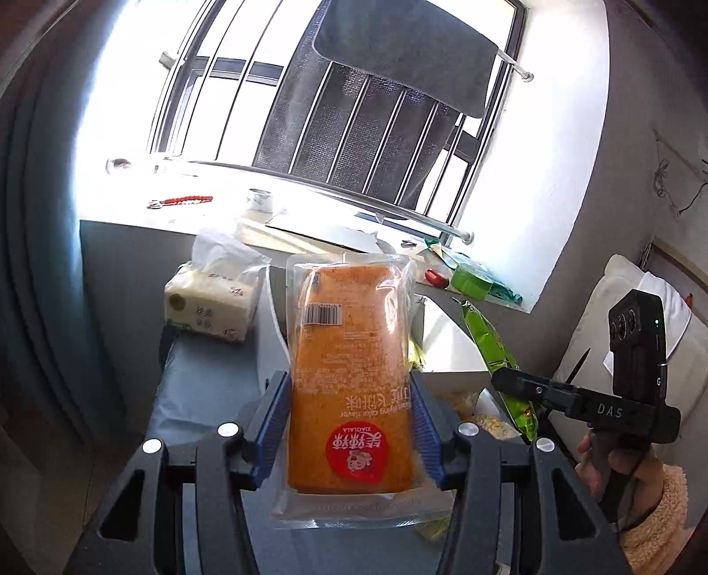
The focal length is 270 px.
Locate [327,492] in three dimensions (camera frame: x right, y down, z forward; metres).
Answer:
(-0.009, 0.075, 0.091)

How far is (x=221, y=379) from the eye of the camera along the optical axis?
12.44 inches

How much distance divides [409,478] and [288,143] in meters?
0.880

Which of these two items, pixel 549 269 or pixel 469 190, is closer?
pixel 549 269

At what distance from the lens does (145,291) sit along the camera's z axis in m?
0.405

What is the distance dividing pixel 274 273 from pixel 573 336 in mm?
921

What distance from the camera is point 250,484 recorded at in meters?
0.062

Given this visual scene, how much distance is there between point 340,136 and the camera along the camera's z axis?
0.743 metres

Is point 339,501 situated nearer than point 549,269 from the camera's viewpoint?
Yes

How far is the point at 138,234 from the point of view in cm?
35.4

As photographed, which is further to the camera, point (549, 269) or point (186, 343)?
point (549, 269)

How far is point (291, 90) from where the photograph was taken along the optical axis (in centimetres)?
62.5

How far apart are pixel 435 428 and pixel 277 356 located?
0.203 m

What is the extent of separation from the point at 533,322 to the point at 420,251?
0.448 m

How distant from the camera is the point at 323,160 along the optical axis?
778 mm

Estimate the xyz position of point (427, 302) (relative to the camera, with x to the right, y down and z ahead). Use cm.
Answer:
(14.3, -0.7, 47.8)

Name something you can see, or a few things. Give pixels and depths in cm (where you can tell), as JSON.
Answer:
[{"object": "orange cake pack", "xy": [349, 376], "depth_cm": 10.9}, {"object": "tissue pack", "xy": [212, 305], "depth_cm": 34.4}, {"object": "window sill", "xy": [228, 203]}]

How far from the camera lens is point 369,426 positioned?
0.325ft
